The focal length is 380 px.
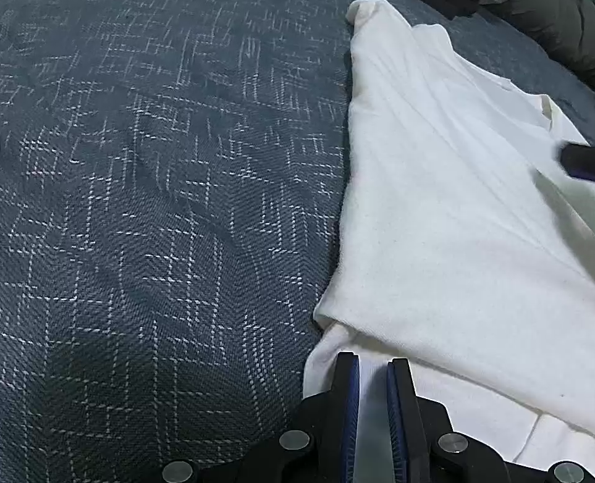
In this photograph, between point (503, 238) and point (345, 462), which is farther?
point (503, 238)

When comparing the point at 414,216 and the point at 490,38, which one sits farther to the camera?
the point at 490,38

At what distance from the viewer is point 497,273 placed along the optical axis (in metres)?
0.154

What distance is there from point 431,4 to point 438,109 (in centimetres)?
33.0

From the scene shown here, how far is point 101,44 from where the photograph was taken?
0.469 ft

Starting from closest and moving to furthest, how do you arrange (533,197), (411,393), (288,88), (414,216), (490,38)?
1. (411,393)
2. (414,216)
3. (288,88)
4. (533,197)
5. (490,38)

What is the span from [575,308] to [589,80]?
875 mm

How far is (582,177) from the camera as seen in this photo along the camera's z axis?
0.616 feet

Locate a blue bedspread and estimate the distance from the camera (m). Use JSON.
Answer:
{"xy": [89, 154], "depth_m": 0.113}

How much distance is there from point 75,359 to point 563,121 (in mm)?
491

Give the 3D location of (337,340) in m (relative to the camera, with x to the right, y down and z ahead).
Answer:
(0.012, 0.031, 0.115)

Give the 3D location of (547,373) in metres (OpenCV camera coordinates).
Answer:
(0.108, 0.059, 0.135)

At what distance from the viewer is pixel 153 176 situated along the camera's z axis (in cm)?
12.0

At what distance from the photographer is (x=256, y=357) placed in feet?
0.343

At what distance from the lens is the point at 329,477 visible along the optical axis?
0.068 meters

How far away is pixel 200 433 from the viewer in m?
0.087

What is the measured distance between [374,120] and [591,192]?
0.889 ft

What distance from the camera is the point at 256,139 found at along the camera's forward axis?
148 mm
